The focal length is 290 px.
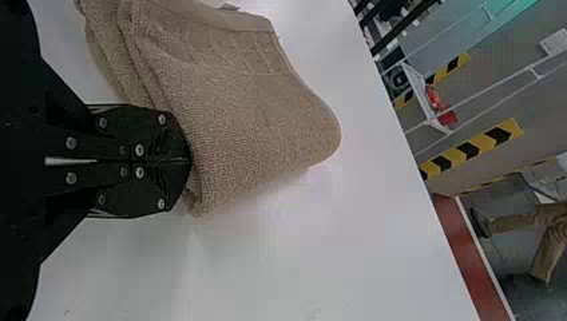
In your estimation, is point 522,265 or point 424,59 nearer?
point 424,59

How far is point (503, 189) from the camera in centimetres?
401.9

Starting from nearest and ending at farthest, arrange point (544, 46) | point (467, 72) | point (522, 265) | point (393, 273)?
point (393, 273), point (544, 46), point (467, 72), point (522, 265)

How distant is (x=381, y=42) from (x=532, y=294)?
2.803 metres

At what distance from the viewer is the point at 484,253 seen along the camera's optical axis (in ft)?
8.339

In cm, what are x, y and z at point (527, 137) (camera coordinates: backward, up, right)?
(-182.4, 14.1, 152.0)

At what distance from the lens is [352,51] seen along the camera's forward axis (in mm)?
581

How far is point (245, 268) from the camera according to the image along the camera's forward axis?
221 mm

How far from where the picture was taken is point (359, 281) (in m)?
0.290

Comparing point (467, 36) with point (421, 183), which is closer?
point (421, 183)

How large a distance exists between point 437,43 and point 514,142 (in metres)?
0.929

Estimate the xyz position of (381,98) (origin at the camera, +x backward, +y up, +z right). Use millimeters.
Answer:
(-552, 116, 179)

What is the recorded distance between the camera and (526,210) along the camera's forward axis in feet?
13.906

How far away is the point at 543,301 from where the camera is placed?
2835 mm

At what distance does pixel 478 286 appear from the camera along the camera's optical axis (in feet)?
7.113

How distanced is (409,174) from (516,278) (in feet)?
10.363

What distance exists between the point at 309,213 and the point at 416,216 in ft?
0.683

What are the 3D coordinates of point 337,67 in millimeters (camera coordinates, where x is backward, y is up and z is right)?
(-509, 161, 87)

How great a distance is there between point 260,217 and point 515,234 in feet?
13.710

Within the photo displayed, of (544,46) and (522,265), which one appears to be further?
(522,265)

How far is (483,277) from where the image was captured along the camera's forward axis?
7.539ft

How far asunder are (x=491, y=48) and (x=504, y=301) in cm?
196.8

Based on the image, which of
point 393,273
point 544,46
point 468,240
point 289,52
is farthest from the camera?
point 468,240
